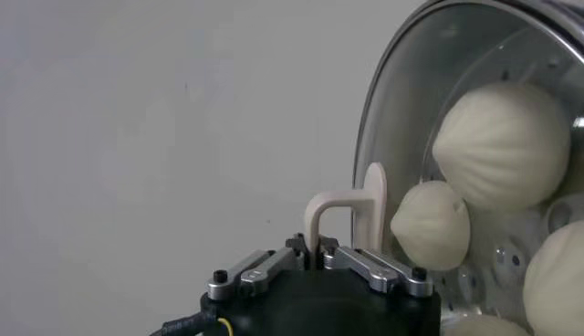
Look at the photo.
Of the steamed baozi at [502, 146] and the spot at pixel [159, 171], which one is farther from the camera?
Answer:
Of the spot at pixel [159, 171] and the steamed baozi at [502, 146], the one sitting further away is the spot at pixel [159, 171].
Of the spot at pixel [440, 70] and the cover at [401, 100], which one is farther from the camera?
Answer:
Of the cover at [401, 100] and the spot at pixel [440, 70], the one sitting further away is the cover at [401, 100].
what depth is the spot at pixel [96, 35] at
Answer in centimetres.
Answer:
The spot at pixel [96, 35] has a depth from the camera of 47.3 centimetres.
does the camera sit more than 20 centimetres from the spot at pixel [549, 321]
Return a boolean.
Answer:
false
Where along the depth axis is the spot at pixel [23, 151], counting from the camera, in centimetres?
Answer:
The depth of the spot at pixel [23, 151] is 50.3 centimetres.
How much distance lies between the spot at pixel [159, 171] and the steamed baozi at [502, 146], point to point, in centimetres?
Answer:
The distance separating the spot at pixel [159, 171] and the steamed baozi at [502, 146] is roughly 49.5 centimetres.
